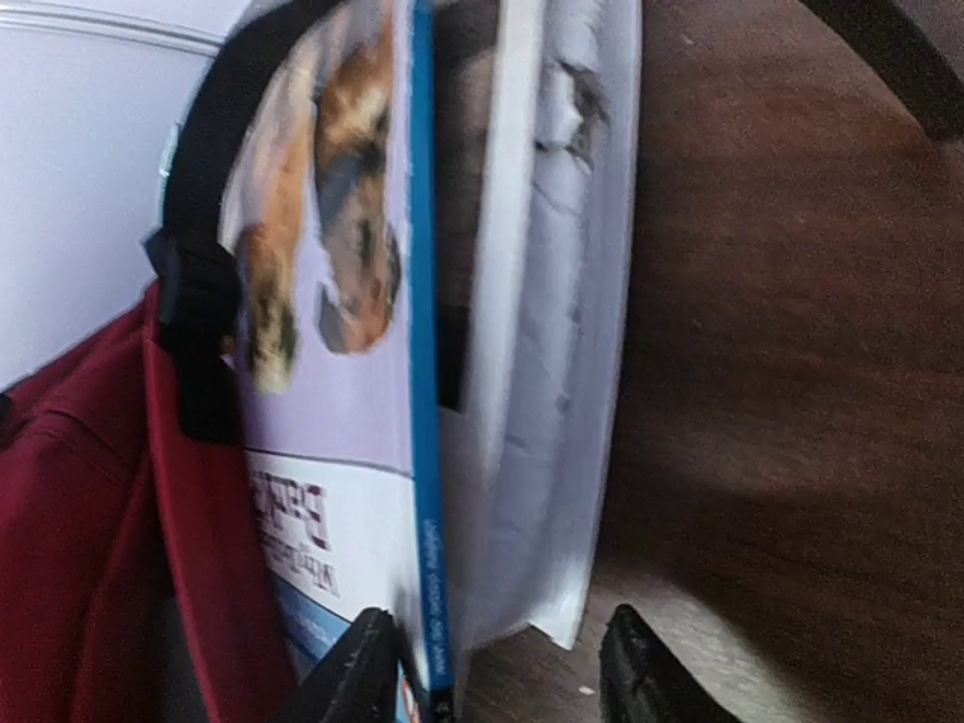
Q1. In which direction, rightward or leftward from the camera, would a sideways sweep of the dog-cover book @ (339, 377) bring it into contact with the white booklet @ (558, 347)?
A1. Rightward.

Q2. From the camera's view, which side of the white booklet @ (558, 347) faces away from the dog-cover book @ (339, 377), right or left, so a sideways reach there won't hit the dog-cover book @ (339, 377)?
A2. Right.

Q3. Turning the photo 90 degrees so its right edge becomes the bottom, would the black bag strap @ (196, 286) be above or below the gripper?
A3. Above.

